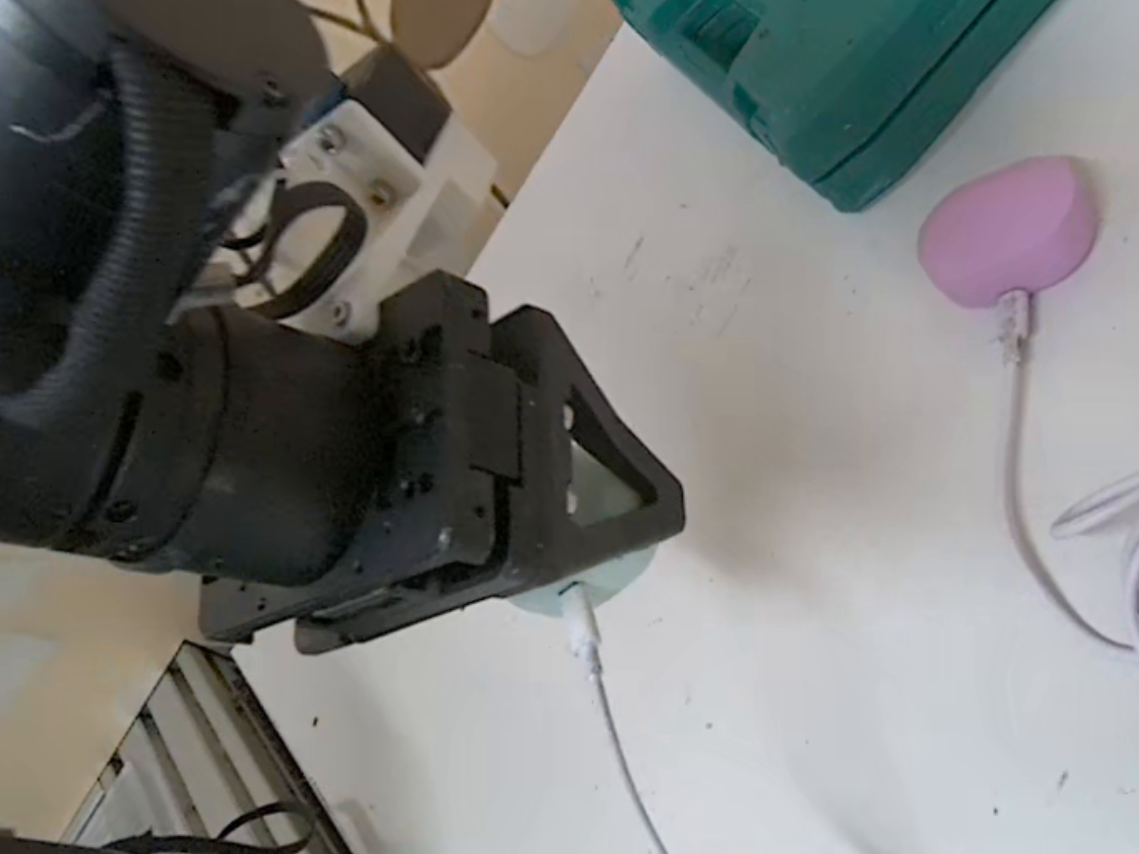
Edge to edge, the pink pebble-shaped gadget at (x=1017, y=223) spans 5.8 cm.
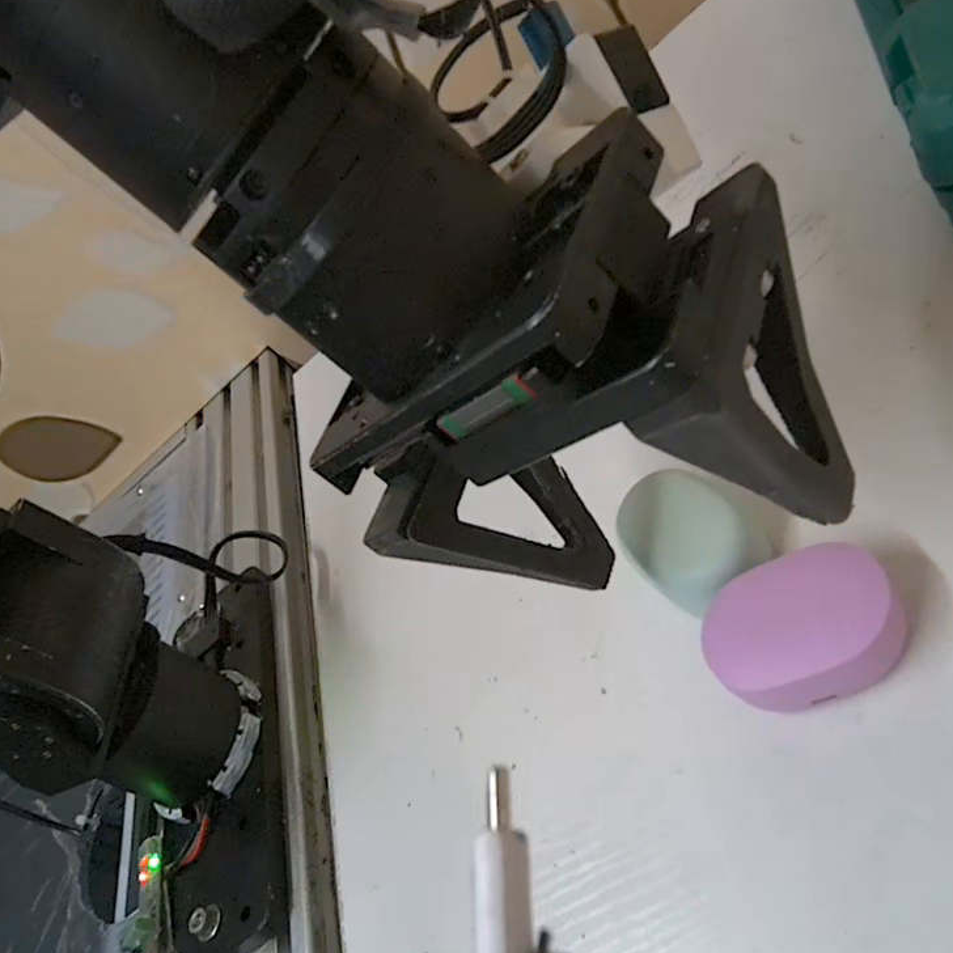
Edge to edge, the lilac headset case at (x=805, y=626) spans 5.8 cm.
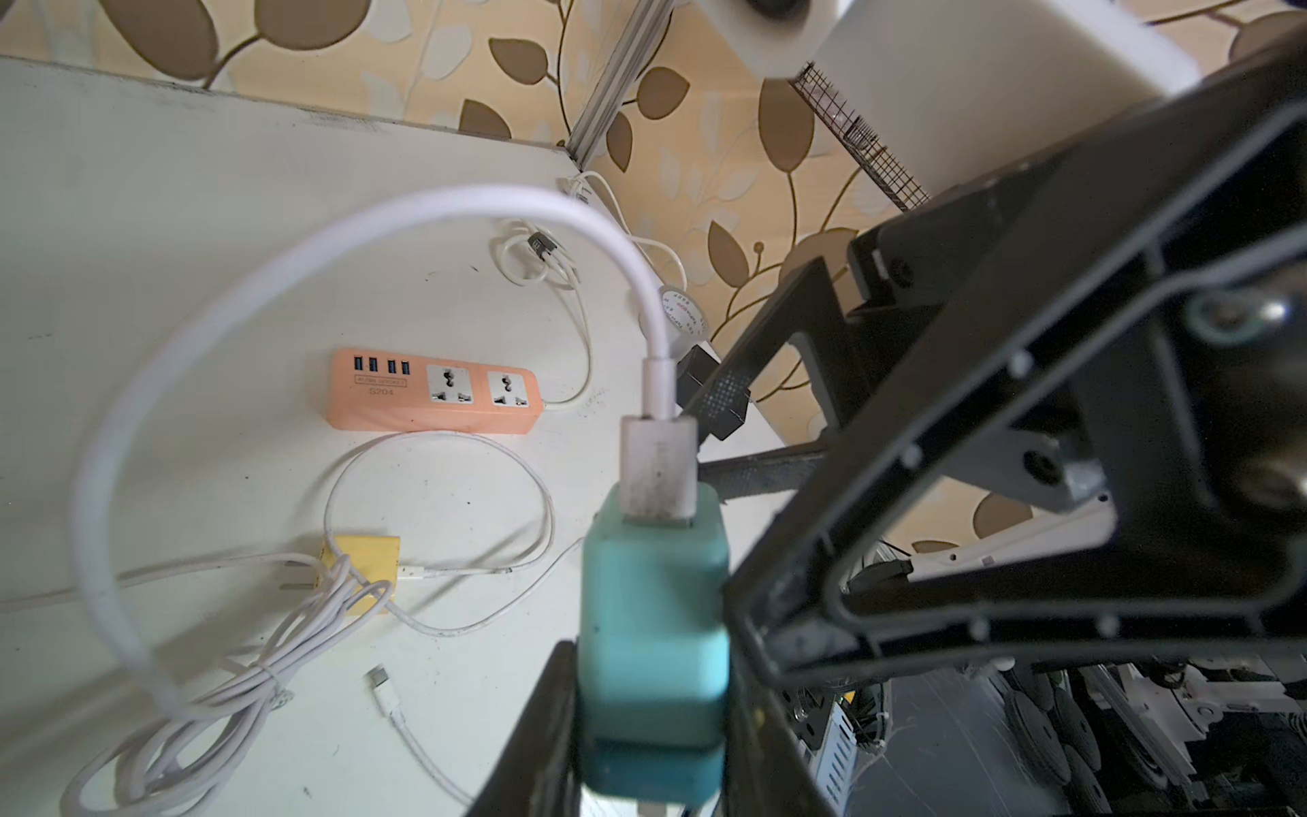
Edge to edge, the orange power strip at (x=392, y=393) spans 5.4 cm.
